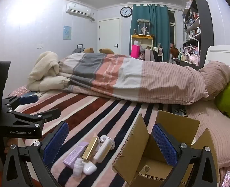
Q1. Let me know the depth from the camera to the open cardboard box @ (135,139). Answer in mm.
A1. 175

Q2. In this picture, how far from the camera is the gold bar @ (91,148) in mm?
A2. 265

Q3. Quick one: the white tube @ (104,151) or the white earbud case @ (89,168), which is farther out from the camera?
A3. white tube

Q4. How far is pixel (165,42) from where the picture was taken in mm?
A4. 2231

